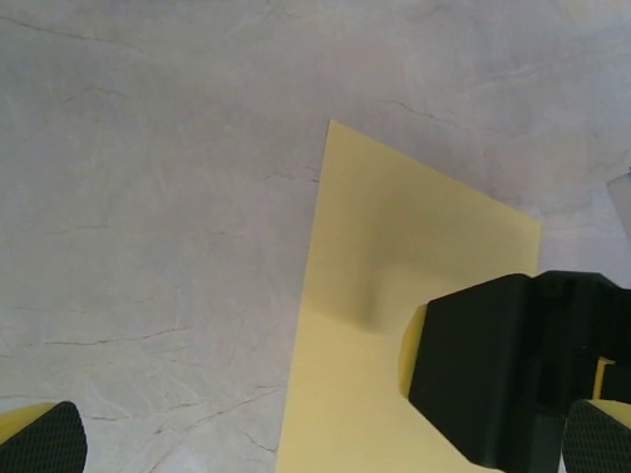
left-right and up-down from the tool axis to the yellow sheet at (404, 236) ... 4.2 cm to the right / 3.1 cm down
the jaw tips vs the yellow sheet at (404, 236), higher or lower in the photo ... lower
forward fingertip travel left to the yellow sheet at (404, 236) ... 14.8 cm
